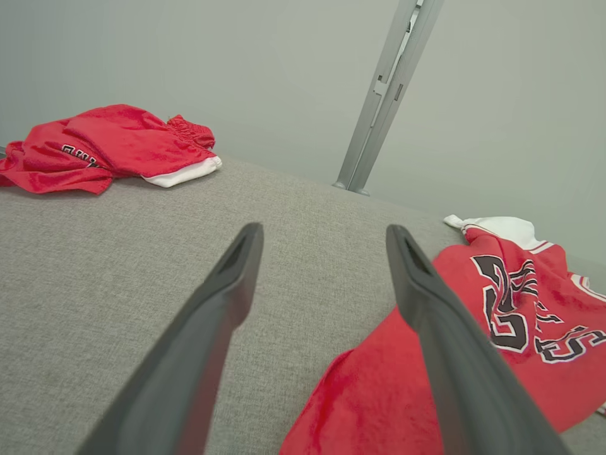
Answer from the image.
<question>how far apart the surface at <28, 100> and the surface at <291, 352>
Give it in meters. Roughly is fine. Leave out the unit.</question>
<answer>0.92</answer>
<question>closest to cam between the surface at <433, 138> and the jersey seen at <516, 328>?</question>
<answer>jersey seen at <516, 328></answer>
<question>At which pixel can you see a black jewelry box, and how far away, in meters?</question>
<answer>black jewelry box not visible</answer>
